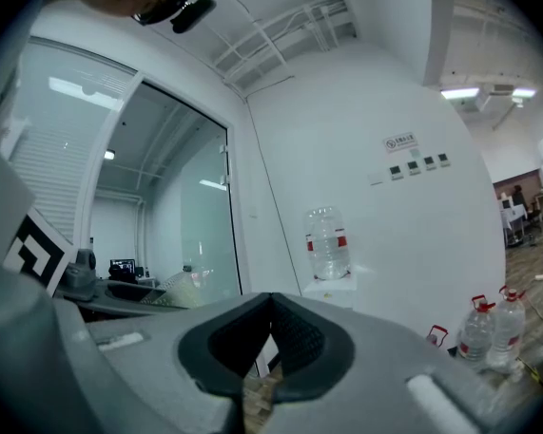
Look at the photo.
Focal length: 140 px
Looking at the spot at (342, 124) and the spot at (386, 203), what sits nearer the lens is the spot at (386, 203).
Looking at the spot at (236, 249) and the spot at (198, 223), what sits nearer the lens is the spot at (236, 249).
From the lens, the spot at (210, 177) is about 1.37 meters away.
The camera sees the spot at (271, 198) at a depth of 1.31 meters.
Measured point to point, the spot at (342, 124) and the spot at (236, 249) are 1.36 meters apart.
